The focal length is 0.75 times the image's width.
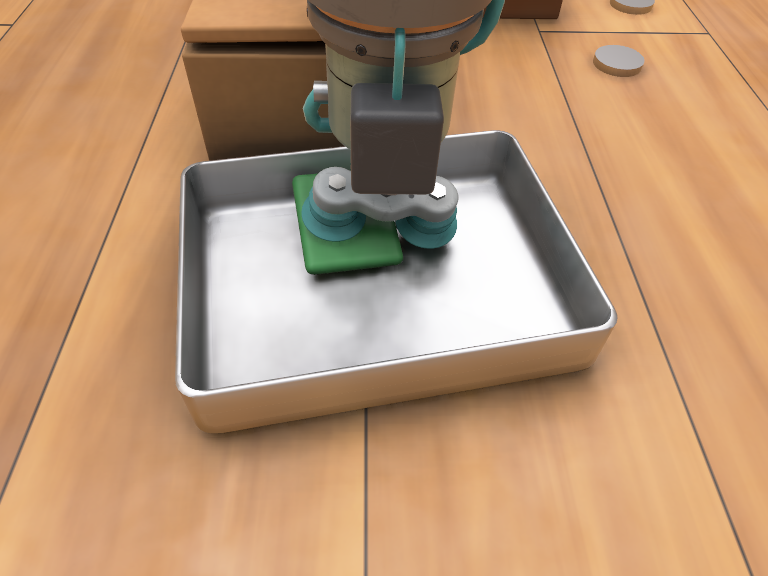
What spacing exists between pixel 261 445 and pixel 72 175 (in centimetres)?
21.6

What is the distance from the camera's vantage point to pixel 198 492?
225 millimetres

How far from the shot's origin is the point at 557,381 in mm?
260

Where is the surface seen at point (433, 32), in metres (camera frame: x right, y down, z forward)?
(0.016, -0.084, 0.191)

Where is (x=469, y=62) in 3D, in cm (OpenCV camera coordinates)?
(6.4, -17.0, 43.6)

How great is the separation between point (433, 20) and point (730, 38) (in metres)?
0.409

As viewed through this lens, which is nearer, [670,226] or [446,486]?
[446,486]

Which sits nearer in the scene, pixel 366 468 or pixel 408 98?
pixel 408 98

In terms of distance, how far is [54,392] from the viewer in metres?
0.251

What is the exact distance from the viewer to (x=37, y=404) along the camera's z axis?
0.248 metres

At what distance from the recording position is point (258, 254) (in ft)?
0.991

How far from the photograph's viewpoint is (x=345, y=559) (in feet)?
0.691

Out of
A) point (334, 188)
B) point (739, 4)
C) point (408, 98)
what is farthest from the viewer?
point (739, 4)

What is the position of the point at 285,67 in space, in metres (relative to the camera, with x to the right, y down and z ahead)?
(-0.049, -0.109, 0.287)

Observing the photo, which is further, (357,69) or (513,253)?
(513,253)

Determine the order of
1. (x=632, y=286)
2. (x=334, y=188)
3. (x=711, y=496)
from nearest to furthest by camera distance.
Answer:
(x=711, y=496) → (x=334, y=188) → (x=632, y=286)

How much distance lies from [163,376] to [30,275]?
0.100 meters

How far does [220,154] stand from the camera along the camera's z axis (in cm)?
32.6

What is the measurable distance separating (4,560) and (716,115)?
1.526ft

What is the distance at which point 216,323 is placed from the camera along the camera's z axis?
27.3 centimetres

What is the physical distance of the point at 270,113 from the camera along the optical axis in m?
0.307

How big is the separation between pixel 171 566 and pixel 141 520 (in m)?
0.022

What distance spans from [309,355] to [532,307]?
0.363 feet
